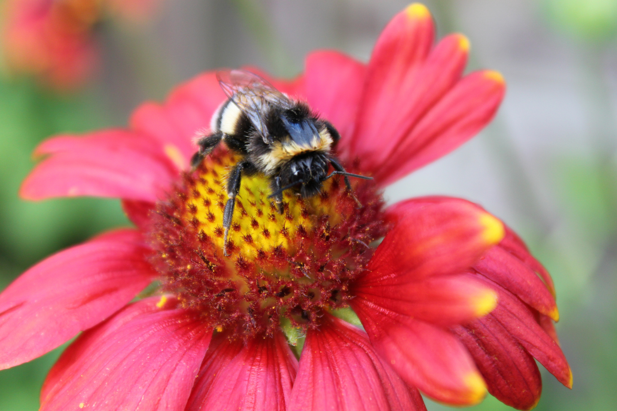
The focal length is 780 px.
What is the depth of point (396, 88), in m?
0.086
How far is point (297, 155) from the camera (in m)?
0.074
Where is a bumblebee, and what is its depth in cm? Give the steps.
Position in the image: (270, 140)
Opposite edges: (216, 75), (359, 203)
Size in the image = sqrt((359 - 216)^2 + (203 - 75)^2) = 192 px
Real size: about 1.9 cm
Distance = focal length * real size / size in the image = 780 * 1.9 / 192 = 7.7 cm
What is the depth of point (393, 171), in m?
0.088
